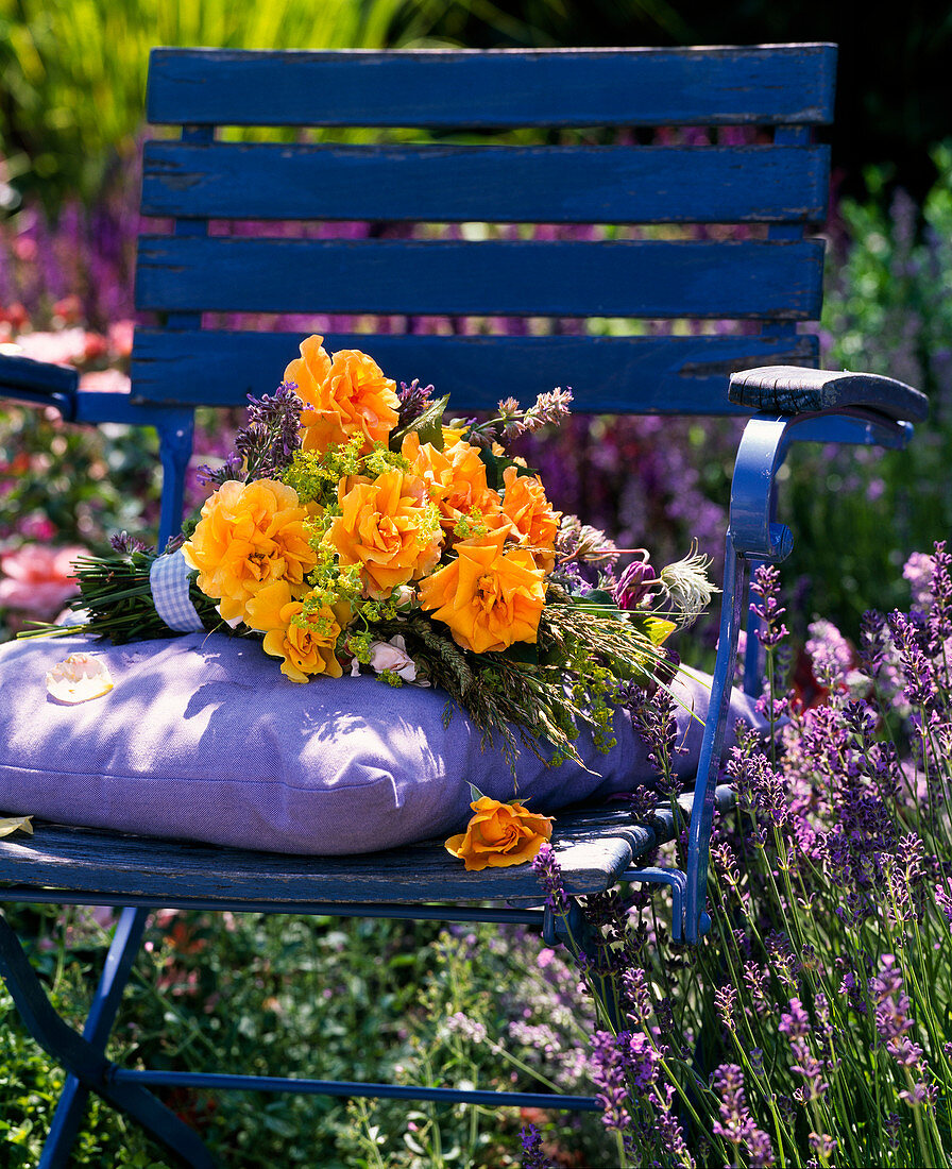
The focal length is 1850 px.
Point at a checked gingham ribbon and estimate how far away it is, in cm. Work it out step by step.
Location: (173, 593)
Edges: (163, 556), (185, 632)
Size in pixels = √((185 − 163)² + (632 − 556)²) = 79 px
Real size ≈ 5.1 cm
Distance = focal length × real size / size in pixels = 1850 × 5.1 / 79 = 119.4 cm
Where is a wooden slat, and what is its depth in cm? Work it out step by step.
Location: (493, 86)
Edges: (152, 86), (830, 86)
Size in pixels = 830 − 152 = 678 px
Real size ≈ 54.2 cm
Distance = focal length × real size / size in pixels = 1850 × 54.2 / 678 = 147.9 cm
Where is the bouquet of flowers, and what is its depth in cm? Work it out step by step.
Location: (406, 560)
Edges: (120, 537), (691, 621)
Size in pixels = √((691 − 120)² + (621 − 537)²) = 577 px
Real size ≈ 34.6 cm
Distance = focal length × real size / size in pixels = 1850 × 34.6 / 577 = 110.9 cm
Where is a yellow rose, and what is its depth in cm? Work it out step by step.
Location: (249, 542)
Edges: (210, 596), (290, 488)
Size in pixels = √((290 − 210)² + (596 − 488)²) = 134 px
Real size ≈ 7.9 cm
Distance = focal length × real size / size in pixels = 1850 × 7.9 / 134 = 109.1 cm
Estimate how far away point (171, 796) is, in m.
1.04
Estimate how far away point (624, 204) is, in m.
1.46
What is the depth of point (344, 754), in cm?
101.0
